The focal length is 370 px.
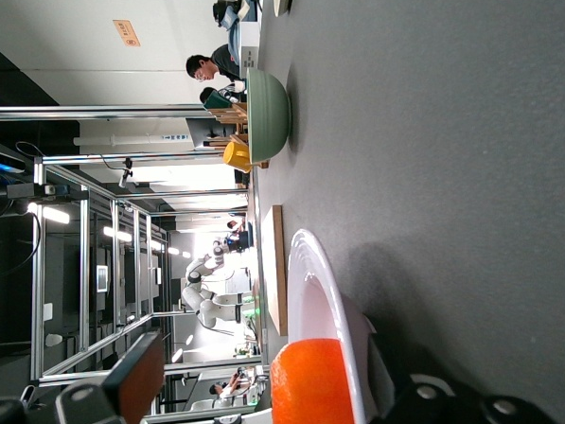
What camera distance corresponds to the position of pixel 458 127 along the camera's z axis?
123 millimetres

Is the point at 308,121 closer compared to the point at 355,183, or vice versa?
the point at 355,183

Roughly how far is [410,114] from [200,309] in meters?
2.551

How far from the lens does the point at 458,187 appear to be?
0.124 metres

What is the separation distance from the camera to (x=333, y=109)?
28.2 centimetres

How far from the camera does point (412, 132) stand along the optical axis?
156mm

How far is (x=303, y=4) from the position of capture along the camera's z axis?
1.250 feet

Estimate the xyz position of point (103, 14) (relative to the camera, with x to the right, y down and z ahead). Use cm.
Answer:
(-165.2, -182.3, 337.4)

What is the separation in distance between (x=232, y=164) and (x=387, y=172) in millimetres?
832

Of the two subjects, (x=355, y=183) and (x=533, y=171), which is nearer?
(x=533, y=171)

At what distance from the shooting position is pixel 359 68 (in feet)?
0.719

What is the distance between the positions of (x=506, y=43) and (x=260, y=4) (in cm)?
113.0

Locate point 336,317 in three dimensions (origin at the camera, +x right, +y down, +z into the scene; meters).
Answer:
(0.022, 0.042, 0.146)

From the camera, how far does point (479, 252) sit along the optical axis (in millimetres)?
114

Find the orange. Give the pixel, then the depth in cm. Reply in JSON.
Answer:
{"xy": [314, 389], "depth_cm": 18.6}

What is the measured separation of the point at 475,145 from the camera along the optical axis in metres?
0.114

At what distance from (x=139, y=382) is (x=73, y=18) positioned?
421.4 cm

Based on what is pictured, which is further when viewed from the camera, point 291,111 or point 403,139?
point 291,111
